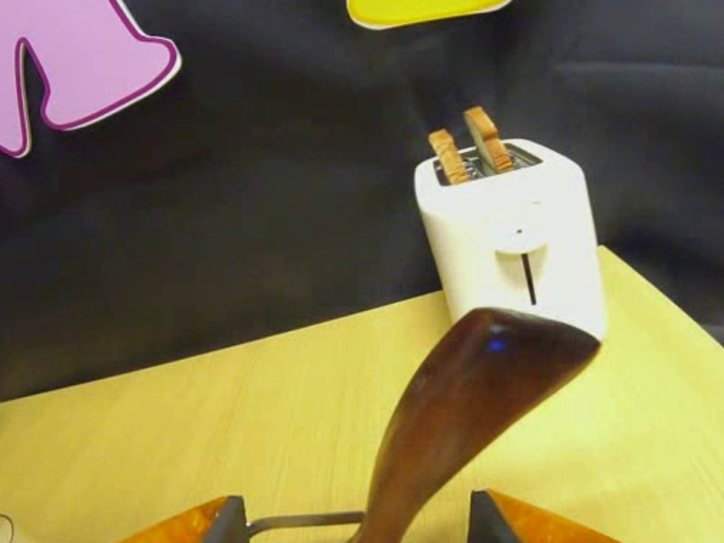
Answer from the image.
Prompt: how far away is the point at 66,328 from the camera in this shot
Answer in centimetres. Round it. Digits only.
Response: 52

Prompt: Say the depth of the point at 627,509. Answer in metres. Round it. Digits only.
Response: 0.19

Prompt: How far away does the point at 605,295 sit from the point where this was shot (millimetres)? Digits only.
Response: 397

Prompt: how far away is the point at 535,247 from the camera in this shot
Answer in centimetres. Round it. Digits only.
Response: 28

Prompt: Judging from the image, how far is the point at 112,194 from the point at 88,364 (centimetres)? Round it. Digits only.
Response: 31

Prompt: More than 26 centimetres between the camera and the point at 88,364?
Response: Yes

